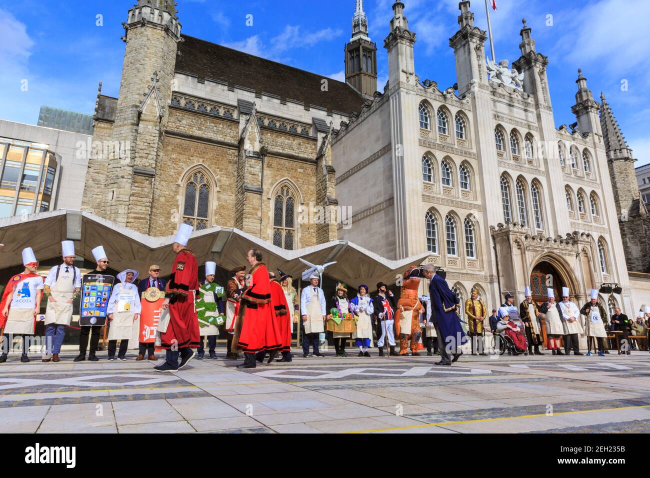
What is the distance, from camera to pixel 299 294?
16.6m

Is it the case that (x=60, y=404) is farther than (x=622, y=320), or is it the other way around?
(x=622, y=320)

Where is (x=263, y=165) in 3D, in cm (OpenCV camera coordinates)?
(-350, -415, 2302)

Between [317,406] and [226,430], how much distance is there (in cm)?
101

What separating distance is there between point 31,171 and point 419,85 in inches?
1250

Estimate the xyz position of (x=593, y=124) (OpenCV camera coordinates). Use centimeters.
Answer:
(1874, -802, 2841)

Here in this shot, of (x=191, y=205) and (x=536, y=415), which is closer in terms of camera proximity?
(x=536, y=415)

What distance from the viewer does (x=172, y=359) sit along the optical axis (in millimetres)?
5785

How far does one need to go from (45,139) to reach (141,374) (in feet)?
124

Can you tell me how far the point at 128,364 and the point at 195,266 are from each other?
105 inches

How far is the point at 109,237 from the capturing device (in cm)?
1305

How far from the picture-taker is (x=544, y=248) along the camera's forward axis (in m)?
21.2

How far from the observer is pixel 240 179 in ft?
70.4

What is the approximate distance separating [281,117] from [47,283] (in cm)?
2135

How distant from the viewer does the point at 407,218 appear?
19688 mm

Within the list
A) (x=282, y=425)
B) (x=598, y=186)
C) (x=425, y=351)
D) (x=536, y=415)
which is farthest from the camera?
(x=598, y=186)

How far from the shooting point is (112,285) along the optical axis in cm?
847

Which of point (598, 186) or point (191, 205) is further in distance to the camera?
point (598, 186)

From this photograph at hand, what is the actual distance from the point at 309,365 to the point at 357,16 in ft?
175

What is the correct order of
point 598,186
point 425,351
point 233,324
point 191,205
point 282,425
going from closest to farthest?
point 282,425
point 233,324
point 425,351
point 191,205
point 598,186

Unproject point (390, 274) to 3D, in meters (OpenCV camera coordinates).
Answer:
(2.69, 1.44, 16.64)

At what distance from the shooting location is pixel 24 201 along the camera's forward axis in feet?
111

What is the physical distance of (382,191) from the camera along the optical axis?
21.8m
